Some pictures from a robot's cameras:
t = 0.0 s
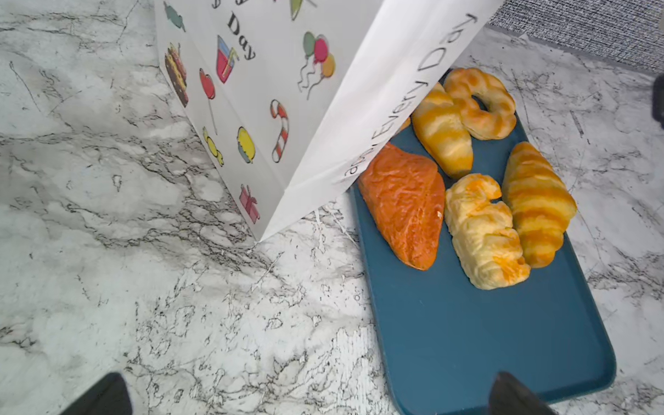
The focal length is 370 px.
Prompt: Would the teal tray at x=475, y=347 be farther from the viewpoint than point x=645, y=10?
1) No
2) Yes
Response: 1)

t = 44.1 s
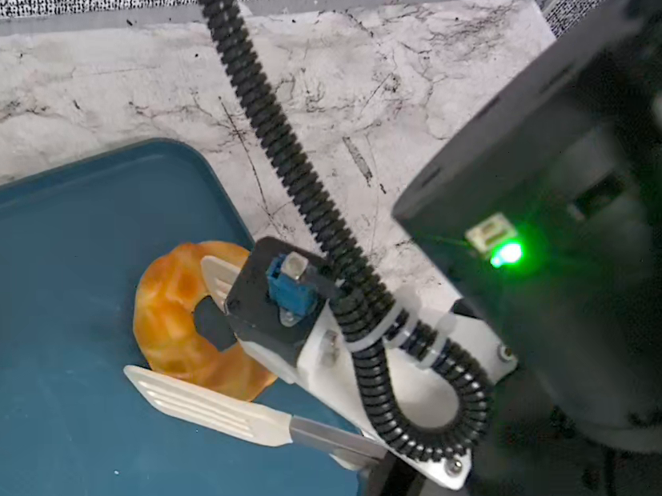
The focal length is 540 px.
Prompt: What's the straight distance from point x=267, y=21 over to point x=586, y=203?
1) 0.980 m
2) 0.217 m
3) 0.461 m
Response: 3)

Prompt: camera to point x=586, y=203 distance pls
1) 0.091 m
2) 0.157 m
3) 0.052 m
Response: 1)

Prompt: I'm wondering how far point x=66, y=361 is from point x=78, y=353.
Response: 0.009 m

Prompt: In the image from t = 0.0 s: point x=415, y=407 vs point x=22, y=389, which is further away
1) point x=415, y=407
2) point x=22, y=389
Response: 1)

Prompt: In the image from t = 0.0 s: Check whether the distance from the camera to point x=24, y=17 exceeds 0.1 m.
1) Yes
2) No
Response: 1)

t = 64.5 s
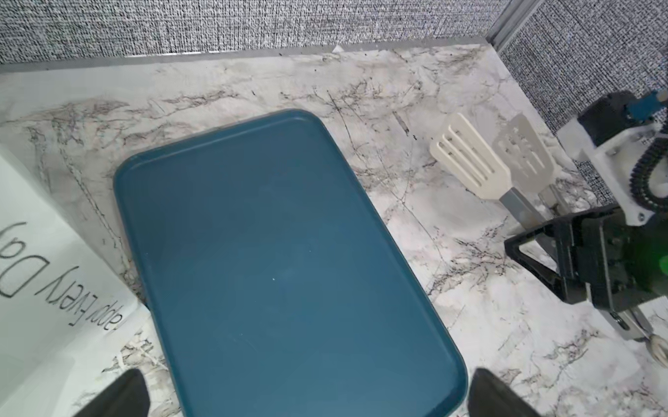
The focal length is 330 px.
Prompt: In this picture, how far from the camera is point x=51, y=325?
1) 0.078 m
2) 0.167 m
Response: 2)

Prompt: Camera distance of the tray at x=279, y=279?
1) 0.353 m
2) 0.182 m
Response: 1)

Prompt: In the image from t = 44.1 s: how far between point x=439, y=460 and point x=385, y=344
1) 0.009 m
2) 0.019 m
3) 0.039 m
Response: 3)

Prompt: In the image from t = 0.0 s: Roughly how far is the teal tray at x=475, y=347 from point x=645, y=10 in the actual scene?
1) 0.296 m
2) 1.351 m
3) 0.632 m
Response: 3)

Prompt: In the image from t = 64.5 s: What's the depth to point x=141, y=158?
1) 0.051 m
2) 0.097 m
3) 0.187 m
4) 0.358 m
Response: 4)

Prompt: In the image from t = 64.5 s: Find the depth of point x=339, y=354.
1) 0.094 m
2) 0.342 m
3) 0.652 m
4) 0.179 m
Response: 2)

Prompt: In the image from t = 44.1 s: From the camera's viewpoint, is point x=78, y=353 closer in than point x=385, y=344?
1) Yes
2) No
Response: 2)

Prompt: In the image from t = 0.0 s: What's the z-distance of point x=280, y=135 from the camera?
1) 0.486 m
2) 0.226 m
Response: 2)

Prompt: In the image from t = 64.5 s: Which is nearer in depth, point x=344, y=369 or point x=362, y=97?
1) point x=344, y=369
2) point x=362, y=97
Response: 1)

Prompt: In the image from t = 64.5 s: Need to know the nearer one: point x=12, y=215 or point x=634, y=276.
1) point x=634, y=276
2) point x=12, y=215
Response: 2)

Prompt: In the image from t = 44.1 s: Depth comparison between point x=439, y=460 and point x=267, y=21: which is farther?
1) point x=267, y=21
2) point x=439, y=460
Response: 1)

